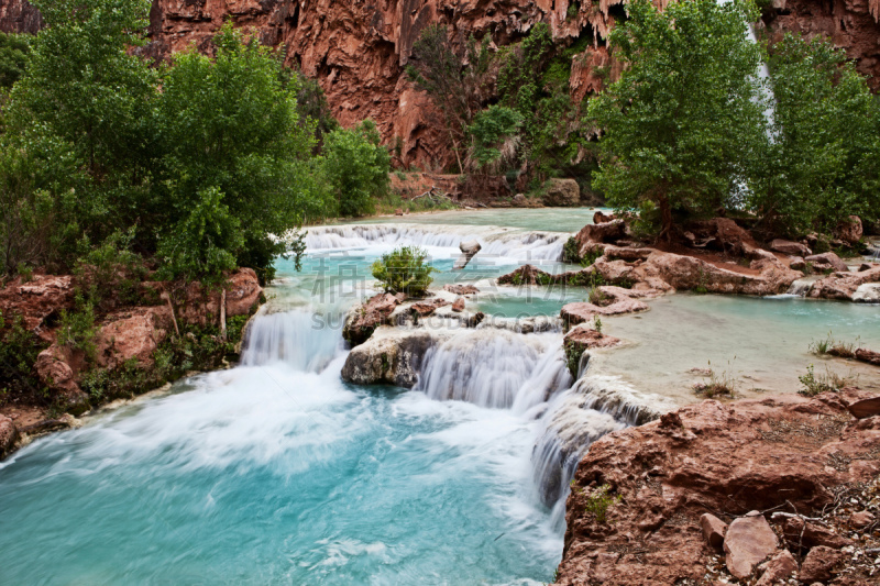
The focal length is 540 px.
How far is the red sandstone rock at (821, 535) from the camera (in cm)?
275.6
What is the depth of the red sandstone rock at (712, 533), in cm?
305.3
